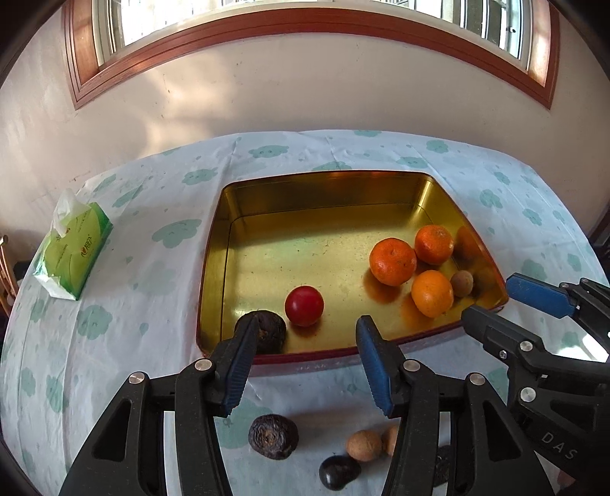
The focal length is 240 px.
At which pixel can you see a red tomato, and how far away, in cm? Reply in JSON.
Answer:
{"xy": [304, 305], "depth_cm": 16.8}

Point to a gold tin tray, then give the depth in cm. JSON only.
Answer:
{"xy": [324, 191], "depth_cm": 25.0}

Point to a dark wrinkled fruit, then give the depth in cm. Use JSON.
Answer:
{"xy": [269, 332], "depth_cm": 15.6}

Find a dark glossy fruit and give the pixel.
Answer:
[338, 472]

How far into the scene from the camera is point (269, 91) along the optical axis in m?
0.445

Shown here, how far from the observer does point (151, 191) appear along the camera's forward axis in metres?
0.319

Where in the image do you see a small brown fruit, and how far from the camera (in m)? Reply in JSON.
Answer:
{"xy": [461, 284], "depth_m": 0.179}

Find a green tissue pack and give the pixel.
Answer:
(73, 254)

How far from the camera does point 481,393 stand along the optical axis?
2.09 inches

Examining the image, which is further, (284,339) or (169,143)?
(169,143)

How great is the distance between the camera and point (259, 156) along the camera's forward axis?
0.358 m

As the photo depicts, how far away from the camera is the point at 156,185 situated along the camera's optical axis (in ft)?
1.081

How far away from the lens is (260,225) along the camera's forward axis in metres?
0.254

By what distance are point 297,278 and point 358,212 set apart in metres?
0.112

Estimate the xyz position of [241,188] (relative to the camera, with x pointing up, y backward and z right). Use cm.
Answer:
(7.2, -22.9, -6.7)

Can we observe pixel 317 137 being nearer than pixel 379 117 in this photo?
Yes

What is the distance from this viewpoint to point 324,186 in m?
0.245

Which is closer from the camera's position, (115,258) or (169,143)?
(115,258)

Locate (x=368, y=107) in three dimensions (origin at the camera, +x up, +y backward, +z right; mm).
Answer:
(369, -477, 153)

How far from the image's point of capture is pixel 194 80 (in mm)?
397

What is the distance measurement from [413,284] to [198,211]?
0.855 ft

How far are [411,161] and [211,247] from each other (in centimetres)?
34.7

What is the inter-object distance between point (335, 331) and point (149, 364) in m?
0.166
